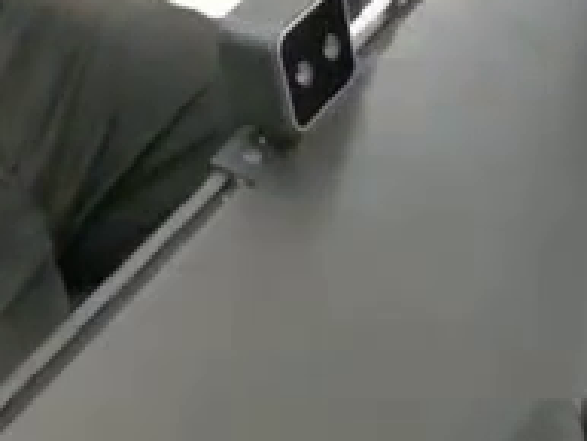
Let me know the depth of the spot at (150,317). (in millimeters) 332 mm.
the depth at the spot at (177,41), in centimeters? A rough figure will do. 86 cm.
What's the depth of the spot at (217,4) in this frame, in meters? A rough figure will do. 1.97 m.
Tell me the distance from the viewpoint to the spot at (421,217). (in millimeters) 349 mm.
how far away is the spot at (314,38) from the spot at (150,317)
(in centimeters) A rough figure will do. 12 cm.
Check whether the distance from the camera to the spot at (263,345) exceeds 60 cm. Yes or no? No.
